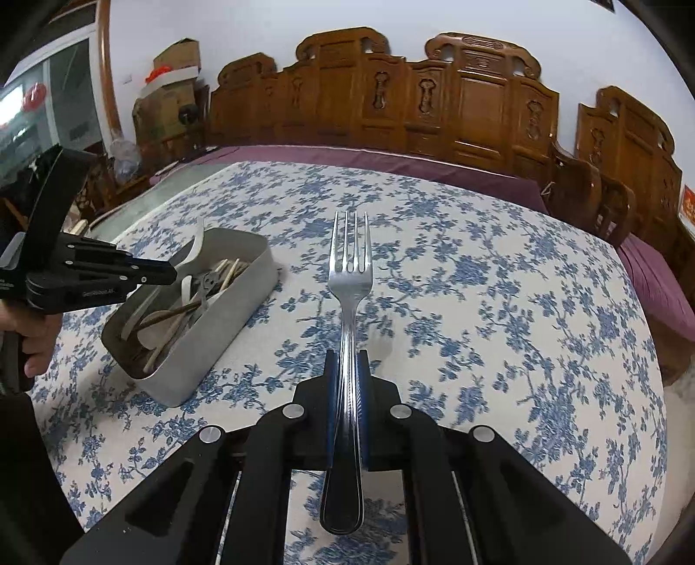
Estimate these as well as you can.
- the blue-flowered tablecloth seen at <500, 313> camera distance: 264 mm.
- the steel fork seen at <350, 283> distance from viewpoint: 156 mm.
- true distance pixel <439, 332> to the steel fork seen at <350, 283>: 139 mm.
- distance between the blue-flowered tablecloth seen at <500, 313> and pixel <259, 141>: 1632 mm.
- depth of pixel <215, 81>: 1313 mm.
- Euclidean pixel <158, 431>–pixel <512, 149>: 1311 mm.
- nearest to cam (pixel <343, 73>|pixel <439, 332>): Pixel <439, 332>.
- distance from camera to pixel <179, 324>: 246 mm.
